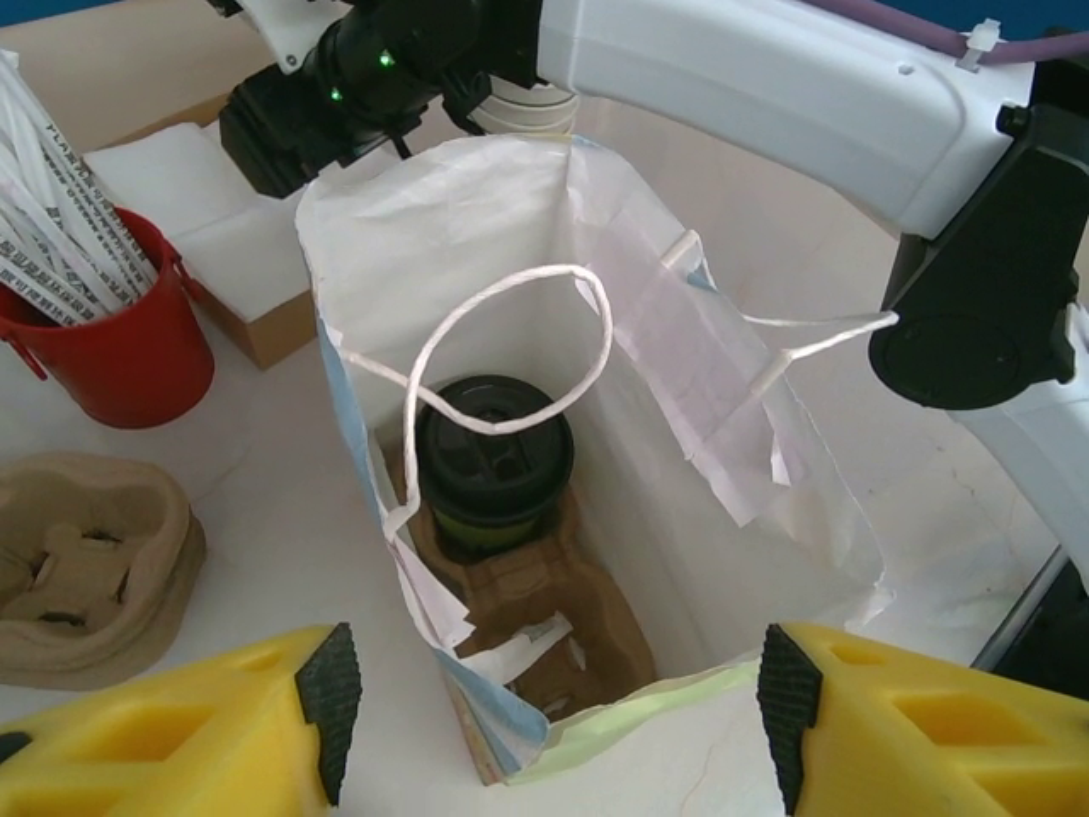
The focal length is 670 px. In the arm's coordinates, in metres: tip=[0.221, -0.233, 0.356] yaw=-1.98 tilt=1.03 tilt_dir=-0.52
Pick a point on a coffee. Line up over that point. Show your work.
Coffee: pixel (494, 463)
Spot straight below the gripper: (455, 793)
Offset right in the image ≈ 0.006 m
Offset up in the image ≈ 0.143 m
Image right, in the arm's axes = (cos(yaw), sin(yaw)) = (cos(-1.98), sin(-1.98)) = (-0.398, -0.917)
Image up, in the arm's axes = (-sin(yaw), cos(yaw)) = (0.917, -0.398)
Move = offset right * image right + offset up * image up = 0.006 * (-0.398, -0.917) + 0.143 * (0.917, -0.398) = (0.129, -0.062) m
Goal = tip + move = (0.221, -0.233) + (0.129, -0.062) = (0.350, -0.295) m
Distance to move = sqrt(0.129^2 + (-0.062)^2) = 0.143 m
Lined up before the move (within 0.02 m)? 0.143 >= 0.02, so no
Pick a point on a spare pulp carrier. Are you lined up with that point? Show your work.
Spare pulp carrier: pixel (85, 554)
Spot straight below the gripper: (455, 793)
Offset right in the image ≈ -0.210 m
Offset up in the image ≈ 0.110 m
Image right, in the arm's axes = (cos(yaw), sin(yaw)) = (cos(-1.98), sin(-1.98)) = (-0.398, -0.917)
Image up, in the arm's axes = (-sin(yaw), cos(yaw)) = (0.917, -0.398)
Move = offset right * image right + offset up * image up = -0.210 * (-0.398, -0.917) + 0.110 * (0.917, -0.398) = (0.184, 0.149) m
Goal = tip + move = (0.221, -0.233) + (0.184, 0.149) = (0.405, -0.084) m
Distance to move = sqrt(0.184^2 + 0.149^2) = 0.237 m
Lined up (within 0.02 m)? 0.237 >= 0.02, so no
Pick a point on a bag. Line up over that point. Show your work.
Bag: pixel (715, 426)
Spot straight below the gripper: (455, 793)
Offset right in the image ≈ 0.080 m
Offset up in the image ≈ 0.109 m
Image right, in the arm's axes = (cos(yaw), sin(yaw)) = (cos(-1.98), sin(-1.98)) = (-0.398, -0.917)
Image up, in the arm's axes = (-sin(yaw), cos(yaw)) = (0.917, -0.398)
Move = offset right * image right + offset up * image up = 0.080 * (-0.398, -0.917) + 0.109 * (0.917, -0.398) = (0.068, -0.117) m
Goal = tip + move = (0.221, -0.233) + (0.068, -0.117) = (0.289, -0.350) m
Distance to move = sqrt(0.068^2 + (-0.117)^2) = 0.135 m
Lined up before the move (within 0.02 m)? 0.135 >= 0.02, so no
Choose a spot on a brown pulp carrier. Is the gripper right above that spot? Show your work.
Brown pulp carrier: pixel (574, 642)
Spot straight below the gripper: (455, 793)
Offset right in the image ≈ 0.069 m
Offset up in the image ≈ 0.083 m
Image right, in the arm's axes = (cos(yaw), sin(yaw)) = (cos(-1.98), sin(-1.98)) = (-0.398, -0.917)
Image up, in the arm's axes = (-sin(yaw), cos(yaw)) = (0.917, -0.398)
Move = offset right * image right + offset up * image up = 0.069 * (-0.398, -0.917) + 0.083 * (0.917, -0.398) = (0.049, -0.096) m
Goal = tip + move = (0.221, -0.233) + (0.049, -0.096) = (0.270, -0.329) m
Distance to move = sqrt(0.049^2 + (-0.096)^2) = 0.108 m
Lined up (within 0.02 m)? 0.108 >= 0.02, so no
